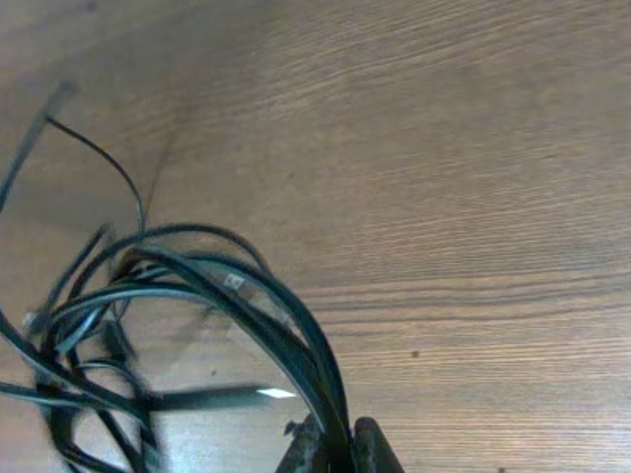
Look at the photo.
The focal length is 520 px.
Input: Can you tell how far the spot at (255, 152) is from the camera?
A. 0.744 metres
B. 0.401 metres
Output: B
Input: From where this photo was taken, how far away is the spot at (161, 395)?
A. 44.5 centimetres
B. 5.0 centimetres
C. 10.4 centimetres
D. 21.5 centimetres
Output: A
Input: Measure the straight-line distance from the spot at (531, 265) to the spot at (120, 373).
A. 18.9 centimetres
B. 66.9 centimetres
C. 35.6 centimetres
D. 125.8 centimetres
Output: C
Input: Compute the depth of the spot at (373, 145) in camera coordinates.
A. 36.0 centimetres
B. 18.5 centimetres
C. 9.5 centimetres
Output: A
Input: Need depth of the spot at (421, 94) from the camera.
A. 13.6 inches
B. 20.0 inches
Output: A
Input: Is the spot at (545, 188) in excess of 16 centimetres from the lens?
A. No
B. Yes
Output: B
